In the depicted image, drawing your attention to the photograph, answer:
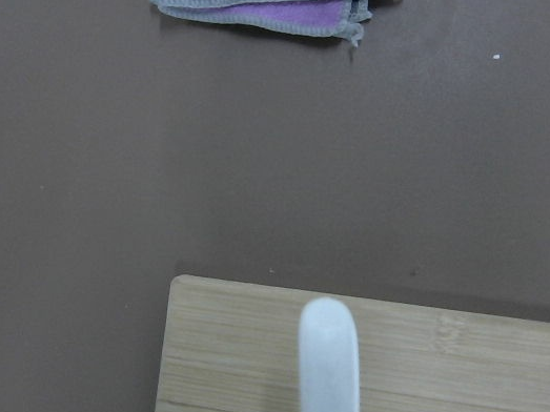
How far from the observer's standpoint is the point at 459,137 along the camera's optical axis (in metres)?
0.255

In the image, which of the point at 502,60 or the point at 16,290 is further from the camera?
the point at 16,290

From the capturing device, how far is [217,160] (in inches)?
10.72

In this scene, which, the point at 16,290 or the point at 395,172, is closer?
the point at 395,172

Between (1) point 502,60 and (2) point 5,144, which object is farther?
(2) point 5,144

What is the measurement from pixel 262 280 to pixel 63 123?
148mm

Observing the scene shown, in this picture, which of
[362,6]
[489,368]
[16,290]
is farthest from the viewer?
[16,290]

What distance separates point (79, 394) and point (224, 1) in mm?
235

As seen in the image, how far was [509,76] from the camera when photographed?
0.252m

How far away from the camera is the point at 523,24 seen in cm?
25.2

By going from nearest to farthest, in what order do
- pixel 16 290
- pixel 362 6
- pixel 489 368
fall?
pixel 489 368
pixel 362 6
pixel 16 290

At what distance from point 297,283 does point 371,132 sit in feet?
0.298

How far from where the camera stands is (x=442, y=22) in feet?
0.847

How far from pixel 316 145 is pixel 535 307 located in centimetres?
14.1

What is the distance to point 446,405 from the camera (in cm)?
23.5

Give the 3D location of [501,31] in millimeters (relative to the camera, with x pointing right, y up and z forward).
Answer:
(120, 93, 254)

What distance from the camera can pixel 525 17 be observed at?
9.94 inches

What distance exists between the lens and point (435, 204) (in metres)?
0.255

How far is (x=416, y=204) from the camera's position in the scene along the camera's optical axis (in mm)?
257

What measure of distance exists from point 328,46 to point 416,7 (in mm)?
52

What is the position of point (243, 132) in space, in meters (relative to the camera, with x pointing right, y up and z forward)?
(-0.018, 0.041, 0.271)

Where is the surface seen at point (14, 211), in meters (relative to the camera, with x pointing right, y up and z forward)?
(-0.153, -0.003, 0.287)

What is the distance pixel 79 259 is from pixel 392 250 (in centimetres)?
17.6
